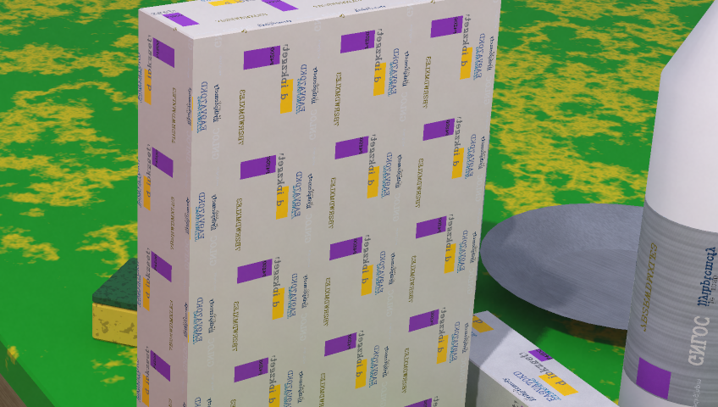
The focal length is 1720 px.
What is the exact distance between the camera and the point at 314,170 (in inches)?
36.24

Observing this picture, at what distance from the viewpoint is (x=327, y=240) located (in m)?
0.944

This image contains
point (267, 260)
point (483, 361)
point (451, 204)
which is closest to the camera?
point (267, 260)

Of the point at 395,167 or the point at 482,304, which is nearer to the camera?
the point at 395,167

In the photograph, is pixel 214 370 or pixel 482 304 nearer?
pixel 214 370

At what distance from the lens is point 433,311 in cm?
101.3

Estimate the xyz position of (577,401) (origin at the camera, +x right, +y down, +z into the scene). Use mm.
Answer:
(132, 120, 1038)

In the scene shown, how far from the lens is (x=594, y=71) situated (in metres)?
1.746

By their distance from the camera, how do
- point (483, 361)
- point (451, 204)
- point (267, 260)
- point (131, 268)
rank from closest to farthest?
point (267, 260)
point (451, 204)
point (483, 361)
point (131, 268)

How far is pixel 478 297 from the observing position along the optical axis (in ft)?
4.103

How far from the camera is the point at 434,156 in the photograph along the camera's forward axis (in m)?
0.969

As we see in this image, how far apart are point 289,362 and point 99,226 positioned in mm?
409

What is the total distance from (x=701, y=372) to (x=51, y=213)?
55.7 centimetres

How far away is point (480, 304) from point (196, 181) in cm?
40.9

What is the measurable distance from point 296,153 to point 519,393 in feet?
0.770

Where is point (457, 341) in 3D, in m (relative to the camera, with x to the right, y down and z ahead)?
(0.059, 0.083, 1.034)

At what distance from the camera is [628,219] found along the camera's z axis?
135.7 cm

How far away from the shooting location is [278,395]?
0.963 m

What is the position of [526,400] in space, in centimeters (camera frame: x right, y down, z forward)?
(10.1, 11.9, 103.6)

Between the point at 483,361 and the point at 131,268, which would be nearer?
the point at 483,361

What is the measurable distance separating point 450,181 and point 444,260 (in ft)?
0.166

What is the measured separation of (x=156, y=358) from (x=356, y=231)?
0.428 feet

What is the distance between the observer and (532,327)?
121.0 centimetres
